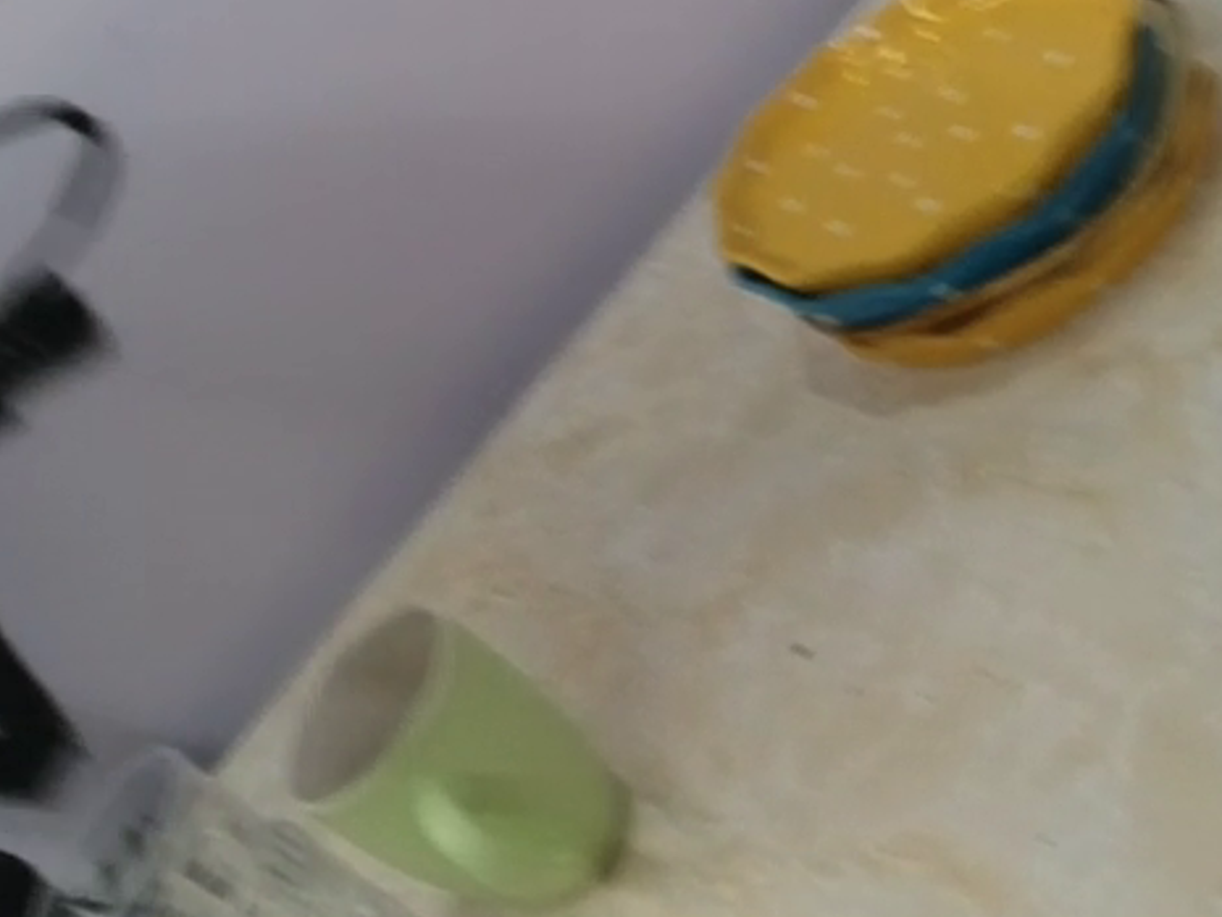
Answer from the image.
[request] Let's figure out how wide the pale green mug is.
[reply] 7.5 centimeters
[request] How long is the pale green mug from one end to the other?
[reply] 12.1 centimeters
